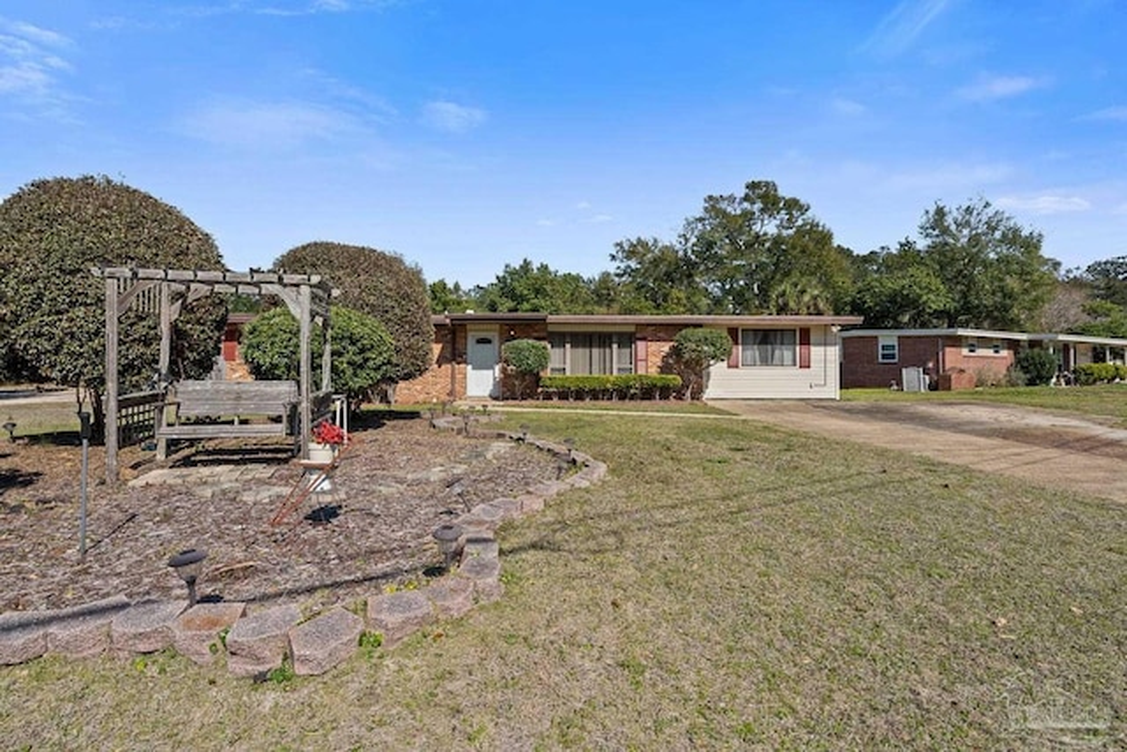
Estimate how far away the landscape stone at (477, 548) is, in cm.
326.4
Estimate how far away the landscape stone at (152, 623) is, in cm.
235.4
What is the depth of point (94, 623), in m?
2.336
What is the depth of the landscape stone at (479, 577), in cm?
295.1
